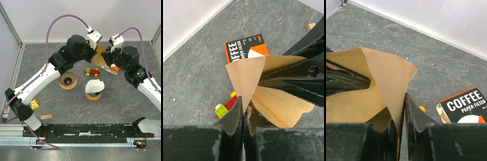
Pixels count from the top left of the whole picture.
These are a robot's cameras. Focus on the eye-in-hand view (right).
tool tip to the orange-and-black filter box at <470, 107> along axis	12 cm
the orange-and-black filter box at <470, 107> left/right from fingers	right 19 cm
